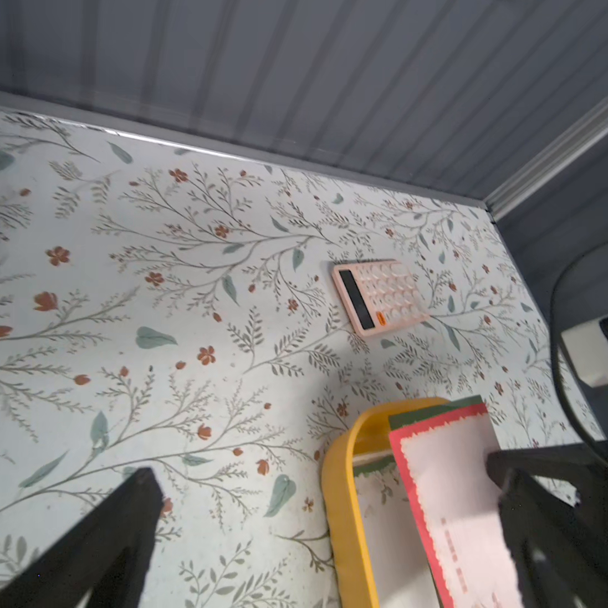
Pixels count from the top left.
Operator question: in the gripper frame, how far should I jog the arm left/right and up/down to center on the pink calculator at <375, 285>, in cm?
Move the gripper 5.8 centimeters right and 13.0 centimeters down.
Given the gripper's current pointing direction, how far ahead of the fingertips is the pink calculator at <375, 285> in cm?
34.1 centimeters.
